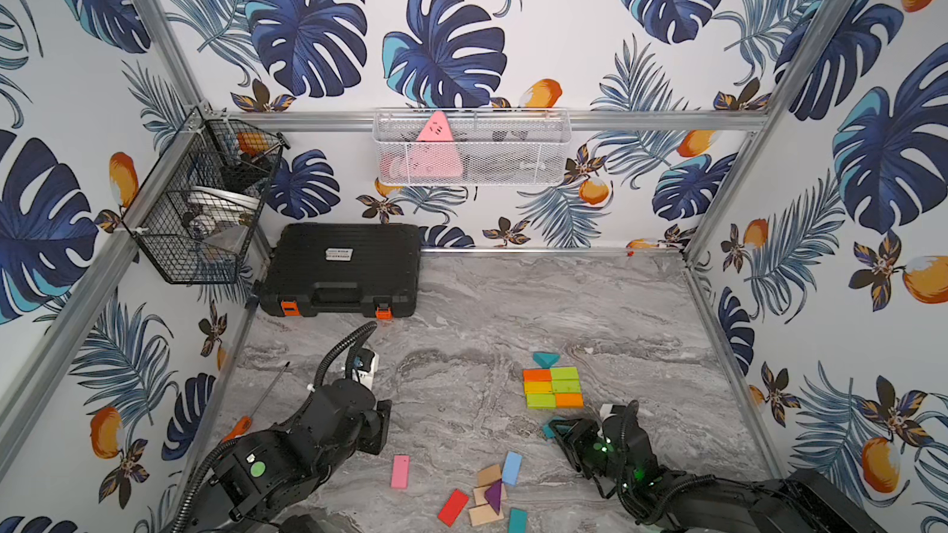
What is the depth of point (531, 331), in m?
1.079
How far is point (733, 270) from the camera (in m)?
1.101
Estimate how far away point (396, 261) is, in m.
1.146
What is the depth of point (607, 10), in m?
0.804
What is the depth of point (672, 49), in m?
0.853
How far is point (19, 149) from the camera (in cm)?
56.0
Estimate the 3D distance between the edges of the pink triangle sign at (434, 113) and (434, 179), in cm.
13.1
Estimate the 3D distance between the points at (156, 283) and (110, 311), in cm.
9.6
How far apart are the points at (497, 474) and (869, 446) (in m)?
0.606
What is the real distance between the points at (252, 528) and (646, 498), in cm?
53.8
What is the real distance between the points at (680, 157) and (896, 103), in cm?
39.7
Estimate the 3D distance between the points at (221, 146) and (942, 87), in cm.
124.9
